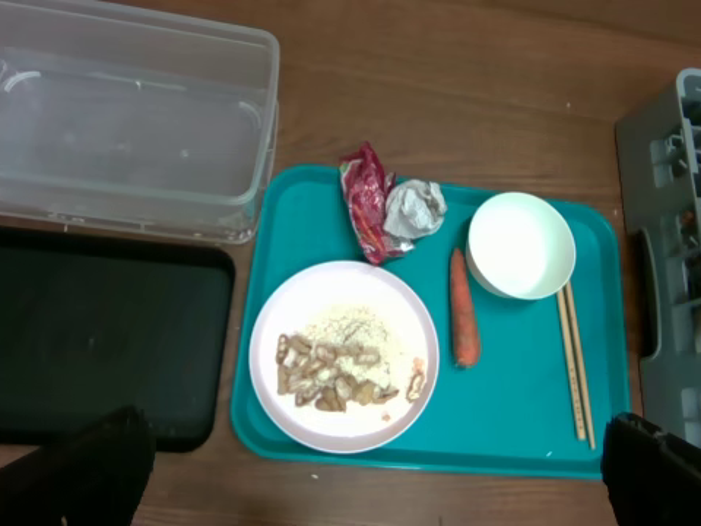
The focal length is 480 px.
Query: In the wrist camera's frame, what's the left/right, up/down and forward/back translation from the plate at [341, 282] to the thin wooden chopstick at [568, 290]? Report lengths in cm.
Result: right 25.7; down 1.1; forward 5.3
Query: Hey, quick question: would the plate at [341, 282] be narrow enough for the gripper if the fingers open to 30 cm? Yes or no?
Result: Yes
